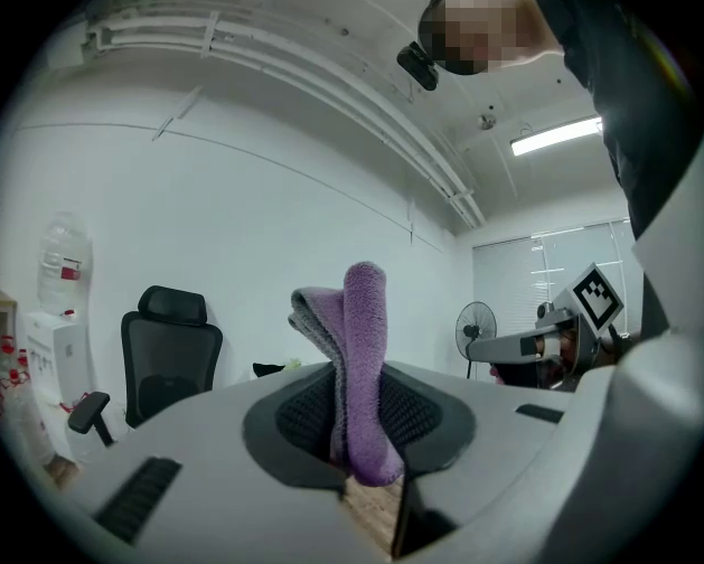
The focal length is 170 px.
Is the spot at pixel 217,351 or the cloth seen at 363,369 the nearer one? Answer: cloth seen at 363,369
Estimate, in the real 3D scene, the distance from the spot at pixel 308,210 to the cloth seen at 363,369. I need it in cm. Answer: 129.1
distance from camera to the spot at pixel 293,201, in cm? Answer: 112.3
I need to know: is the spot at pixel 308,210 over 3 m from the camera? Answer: no
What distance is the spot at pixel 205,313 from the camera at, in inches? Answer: 27.0
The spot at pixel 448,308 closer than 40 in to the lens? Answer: no
